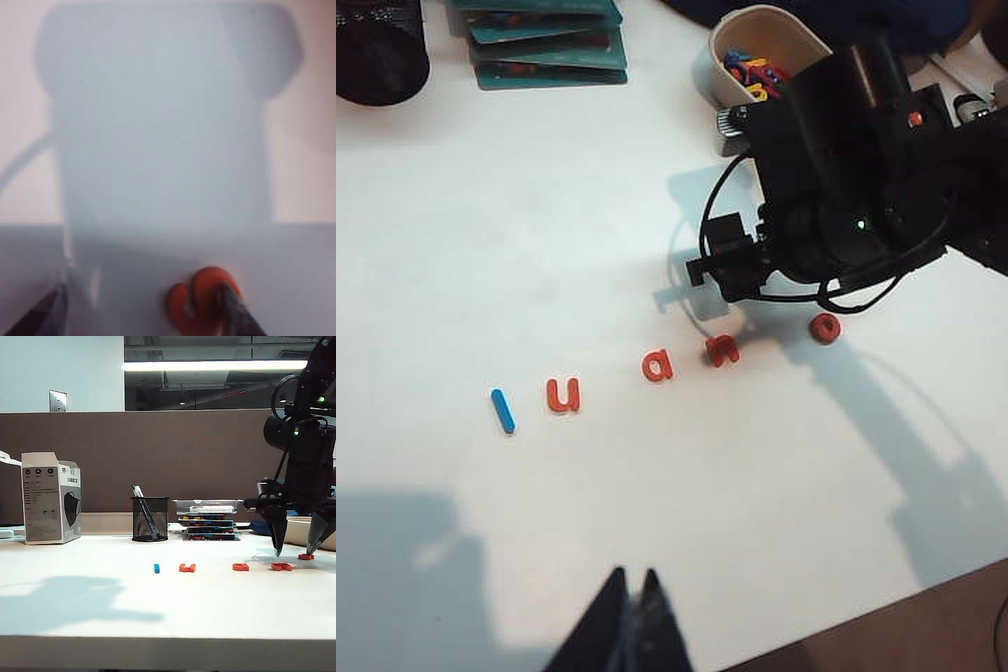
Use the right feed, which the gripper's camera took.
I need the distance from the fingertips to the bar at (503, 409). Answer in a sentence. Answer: Distance from the claw tips to the bar at (503, 409) is estimated at 14.2 inches.
